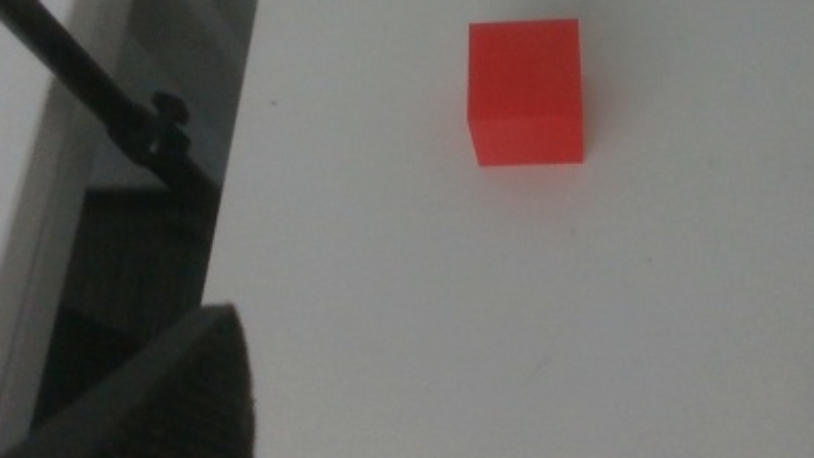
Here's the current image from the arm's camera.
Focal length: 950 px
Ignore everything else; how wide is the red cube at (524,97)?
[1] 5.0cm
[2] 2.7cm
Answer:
1
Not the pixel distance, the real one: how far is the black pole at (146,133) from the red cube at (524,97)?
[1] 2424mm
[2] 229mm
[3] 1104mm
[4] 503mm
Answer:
2
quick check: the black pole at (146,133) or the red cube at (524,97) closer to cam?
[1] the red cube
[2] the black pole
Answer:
1
